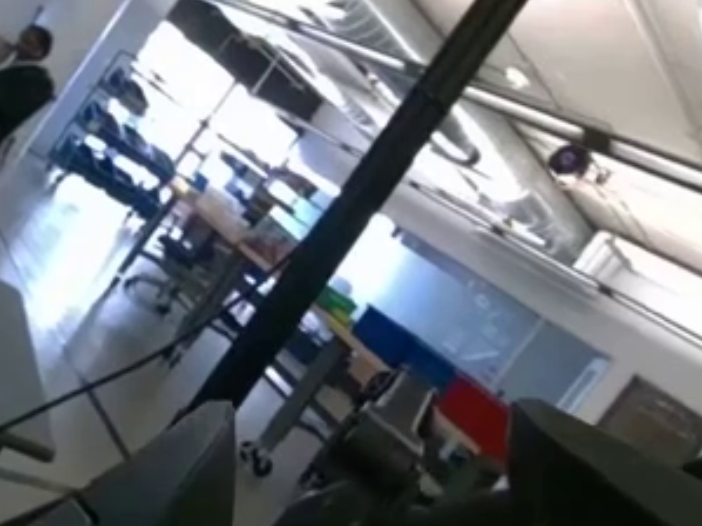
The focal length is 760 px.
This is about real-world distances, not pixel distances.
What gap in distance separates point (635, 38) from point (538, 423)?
4170mm

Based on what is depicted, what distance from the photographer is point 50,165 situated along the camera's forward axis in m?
5.097

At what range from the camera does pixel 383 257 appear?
552.5 centimetres

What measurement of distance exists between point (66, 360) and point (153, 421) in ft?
1.800

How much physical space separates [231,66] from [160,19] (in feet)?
1.871

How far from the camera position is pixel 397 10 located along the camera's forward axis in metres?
4.769

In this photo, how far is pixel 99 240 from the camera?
5.139 m

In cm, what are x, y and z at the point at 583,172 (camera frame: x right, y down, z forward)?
(164.5, -63.9, 558.1)

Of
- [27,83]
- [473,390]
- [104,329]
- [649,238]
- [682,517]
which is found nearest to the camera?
[682,517]

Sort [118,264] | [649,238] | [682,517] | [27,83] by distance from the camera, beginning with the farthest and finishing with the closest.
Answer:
[649,238] → [118,264] → [27,83] → [682,517]

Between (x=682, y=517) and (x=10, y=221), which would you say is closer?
(x=682, y=517)

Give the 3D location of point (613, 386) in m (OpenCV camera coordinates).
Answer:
(1.794, 0.852, 5.325)

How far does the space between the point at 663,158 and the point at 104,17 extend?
3647 millimetres

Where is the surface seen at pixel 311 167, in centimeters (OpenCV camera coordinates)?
(-28.8, -65.6, 531.6)

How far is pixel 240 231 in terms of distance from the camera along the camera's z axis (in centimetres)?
498.2

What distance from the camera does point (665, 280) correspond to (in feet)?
18.086

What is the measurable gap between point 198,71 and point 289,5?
77.2 cm

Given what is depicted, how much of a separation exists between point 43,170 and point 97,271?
2.550 feet

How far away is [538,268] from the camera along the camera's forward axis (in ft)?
18.491

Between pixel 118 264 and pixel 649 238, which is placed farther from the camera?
pixel 649 238

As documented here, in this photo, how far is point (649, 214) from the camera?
546.1 cm

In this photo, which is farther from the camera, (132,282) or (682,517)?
(132,282)

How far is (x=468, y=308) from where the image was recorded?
5466mm
